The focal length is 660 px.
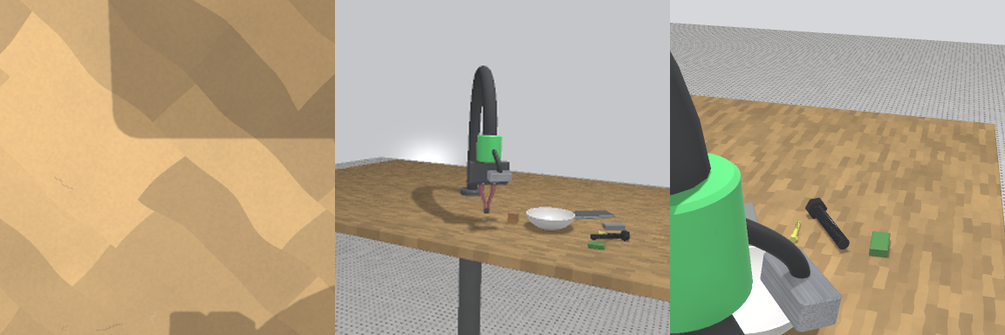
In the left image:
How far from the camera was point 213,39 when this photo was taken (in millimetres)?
134

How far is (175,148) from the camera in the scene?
0.138 m

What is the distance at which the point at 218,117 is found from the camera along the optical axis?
5.42 inches

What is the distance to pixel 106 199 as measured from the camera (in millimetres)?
140

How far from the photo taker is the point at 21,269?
0.464ft

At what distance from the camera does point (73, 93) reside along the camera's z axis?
5.28 inches

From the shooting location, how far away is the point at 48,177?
0.137m

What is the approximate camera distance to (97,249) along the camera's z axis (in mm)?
142
